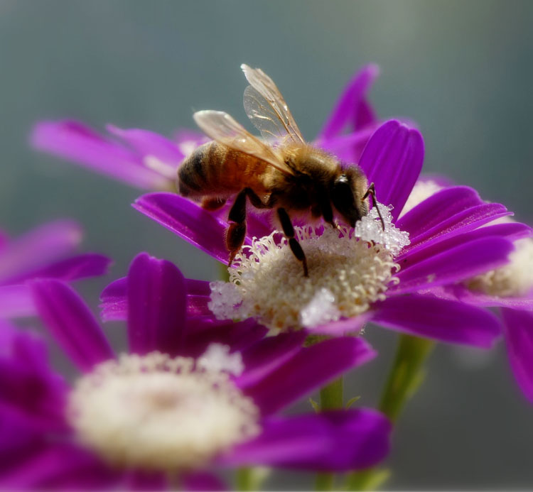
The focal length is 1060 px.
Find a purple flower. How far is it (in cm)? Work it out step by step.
Location: (355, 262)
Endpoints: (133, 205), (506, 256)
Span in the image = √((506 − 133)² + (256 − 205)²) = 376 px
Physical span ≈ 2.4 cm
Depth = focal length × physical span / span in the image = 1060 × 2.4 / 376 = 6.8 cm
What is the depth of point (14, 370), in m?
0.054
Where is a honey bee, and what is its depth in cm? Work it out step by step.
Location: (268, 168)
Endpoints: (194, 117), (384, 223)
Span in the image = √((384 − 194)² + (223 − 117)²) = 218 px
Physical span ≈ 1.5 cm
Depth = focal length × physical span / span in the image = 1060 × 1.5 / 218 = 7.3 cm
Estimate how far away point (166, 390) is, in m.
0.058
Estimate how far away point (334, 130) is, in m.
0.091
